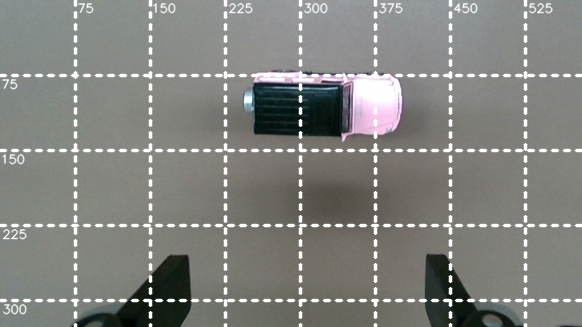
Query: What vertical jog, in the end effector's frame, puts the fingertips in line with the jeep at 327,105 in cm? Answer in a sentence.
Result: Nudge it 5.4 cm up.
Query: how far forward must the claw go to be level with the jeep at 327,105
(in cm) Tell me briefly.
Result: The jeep at 327,105: 15.6 cm.
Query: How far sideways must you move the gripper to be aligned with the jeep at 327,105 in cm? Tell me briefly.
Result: Looks like 0.5 cm right.
